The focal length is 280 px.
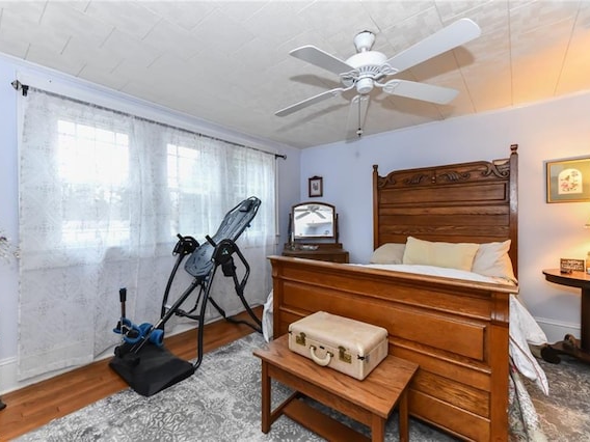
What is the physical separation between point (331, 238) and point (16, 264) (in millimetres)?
3412

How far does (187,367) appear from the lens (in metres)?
2.28

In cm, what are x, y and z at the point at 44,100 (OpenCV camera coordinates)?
(-199, -96, 214)

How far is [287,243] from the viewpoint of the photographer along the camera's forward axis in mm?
4393

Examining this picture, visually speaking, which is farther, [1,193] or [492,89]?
[492,89]

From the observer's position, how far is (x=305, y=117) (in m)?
3.27

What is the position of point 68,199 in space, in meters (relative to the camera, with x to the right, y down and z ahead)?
(-1.89, -0.18, 2.24)

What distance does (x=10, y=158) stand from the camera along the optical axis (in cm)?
203

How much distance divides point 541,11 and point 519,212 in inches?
79.6

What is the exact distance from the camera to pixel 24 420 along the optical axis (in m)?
1.73

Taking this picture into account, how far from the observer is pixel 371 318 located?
183cm

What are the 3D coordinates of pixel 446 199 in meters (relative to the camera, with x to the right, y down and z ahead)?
(1.76, -0.25, 3.29)

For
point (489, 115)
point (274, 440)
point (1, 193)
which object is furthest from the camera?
point (489, 115)

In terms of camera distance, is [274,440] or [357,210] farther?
[357,210]

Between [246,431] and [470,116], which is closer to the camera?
[246,431]

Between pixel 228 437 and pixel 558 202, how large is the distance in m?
3.55

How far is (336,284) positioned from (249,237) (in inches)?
81.3

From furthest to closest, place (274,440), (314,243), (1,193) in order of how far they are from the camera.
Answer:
(314,243) → (1,193) → (274,440)

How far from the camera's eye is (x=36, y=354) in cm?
211

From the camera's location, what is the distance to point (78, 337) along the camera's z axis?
2323 mm

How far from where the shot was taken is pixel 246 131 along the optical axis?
3.73 meters

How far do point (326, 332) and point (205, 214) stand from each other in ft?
7.32

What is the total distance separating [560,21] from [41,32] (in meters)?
3.26
